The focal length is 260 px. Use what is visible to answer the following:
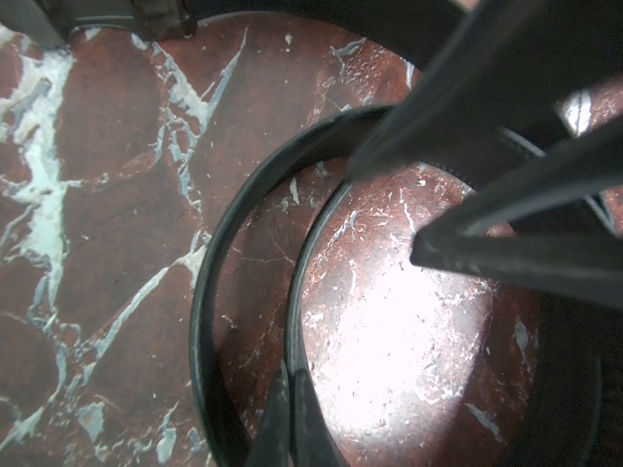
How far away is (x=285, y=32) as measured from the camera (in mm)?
139

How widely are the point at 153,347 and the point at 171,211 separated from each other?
0.187 feet

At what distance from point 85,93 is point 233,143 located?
7.1 cm

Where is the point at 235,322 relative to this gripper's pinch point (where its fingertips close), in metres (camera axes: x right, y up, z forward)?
(-0.028, 0.012, 0.023)

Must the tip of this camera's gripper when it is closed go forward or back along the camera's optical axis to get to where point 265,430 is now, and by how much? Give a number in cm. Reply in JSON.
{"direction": "back", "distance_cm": 2.9}

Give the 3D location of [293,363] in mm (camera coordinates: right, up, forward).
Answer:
(-7, -44, 94)

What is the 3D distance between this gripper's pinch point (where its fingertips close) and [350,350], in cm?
4.1

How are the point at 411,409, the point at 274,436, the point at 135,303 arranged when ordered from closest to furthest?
the point at 274,436 → the point at 135,303 → the point at 411,409

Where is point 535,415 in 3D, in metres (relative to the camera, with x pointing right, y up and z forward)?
(0.109, -0.084, 0.138)

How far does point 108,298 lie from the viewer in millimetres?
108

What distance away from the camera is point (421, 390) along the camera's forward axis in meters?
0.133

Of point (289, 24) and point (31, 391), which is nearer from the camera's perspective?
point (31, 391)

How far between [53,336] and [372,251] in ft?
0.481

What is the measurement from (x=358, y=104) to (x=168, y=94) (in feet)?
0.318

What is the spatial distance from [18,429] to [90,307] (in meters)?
0.050

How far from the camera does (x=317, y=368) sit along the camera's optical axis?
0.404 ft

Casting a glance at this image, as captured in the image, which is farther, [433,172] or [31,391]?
[433,172]

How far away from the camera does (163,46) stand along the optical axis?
125 millimetres

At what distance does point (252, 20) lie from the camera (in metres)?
0.136

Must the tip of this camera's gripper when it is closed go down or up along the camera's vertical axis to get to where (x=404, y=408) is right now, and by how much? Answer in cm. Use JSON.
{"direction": "down", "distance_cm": 2.9}

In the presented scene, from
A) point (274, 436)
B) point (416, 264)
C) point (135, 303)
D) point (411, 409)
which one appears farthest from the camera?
point (411, 409)

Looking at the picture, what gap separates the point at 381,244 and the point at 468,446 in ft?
0.331

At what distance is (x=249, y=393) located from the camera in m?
0.116

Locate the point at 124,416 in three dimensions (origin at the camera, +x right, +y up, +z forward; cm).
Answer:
(-7.9, -7.2, 10.4)

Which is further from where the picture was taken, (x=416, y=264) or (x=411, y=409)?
(x=411, y=409)

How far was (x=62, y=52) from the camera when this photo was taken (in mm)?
114

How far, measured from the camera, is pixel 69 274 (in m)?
0.105
